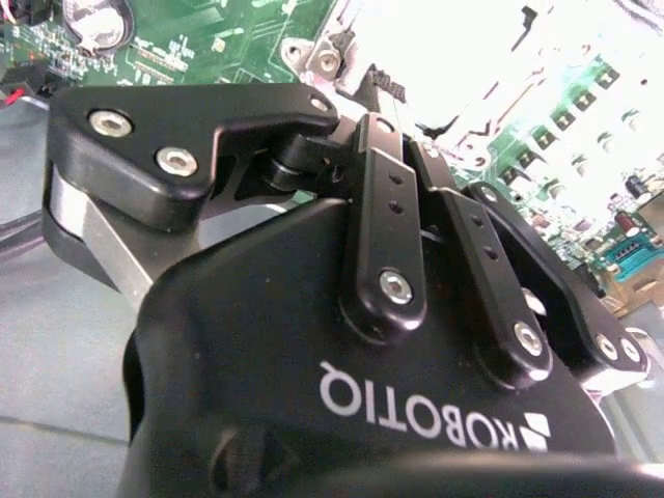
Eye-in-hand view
Q: How much more depth does the surface at 59,424 have than the surface at 443,341? No need to be exact. Reply in plain English.
A: About 29 millimeters.
Q: Depth estimate for the glaring silver socket at pixel 466,62, please. No need to be exact. Reply in plain English.
A: The camera is 150 millimeters from the glaring silver socket at pixel 466,62.
Q: Depth estimate for the surface at 534,180, please. No need to be exact. Reply in plain English.
A: 192 millimeters.
Q: What's nearer the camera in this picture, the surface at 410,232 or the surface at 247,20? Reply in plain English.
A: The surface at 410,232, by the look of it.
Q: Which is closer: the surface at 461,24, the surface at 83,226? Reply in plain English.
A: The surface at 83,226 is the nearer one.
Q: Straight-line distance, the surface at 443,341 to the glaring silver socket at pixel 466,62? No need to be exact. Reply in plain English.
A: About 120 millimeters.
Q: I'd like to know the distance between the surface at 410,232 and the surface at 461,24. No need to be exact. Reply in plain English.
A: Just about 102 millimeters.
